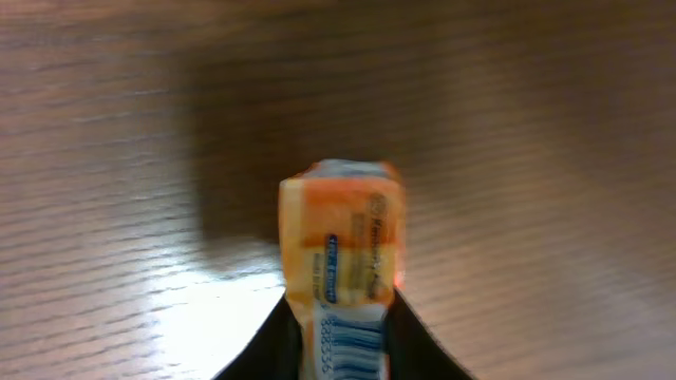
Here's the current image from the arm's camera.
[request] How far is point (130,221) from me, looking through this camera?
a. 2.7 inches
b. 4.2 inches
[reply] b
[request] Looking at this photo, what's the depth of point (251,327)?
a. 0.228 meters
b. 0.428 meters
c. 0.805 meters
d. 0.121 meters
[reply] d
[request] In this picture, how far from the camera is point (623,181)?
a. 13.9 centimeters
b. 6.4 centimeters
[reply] a
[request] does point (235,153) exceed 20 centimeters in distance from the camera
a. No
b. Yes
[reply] a
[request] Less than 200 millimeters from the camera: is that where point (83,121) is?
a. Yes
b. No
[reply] a
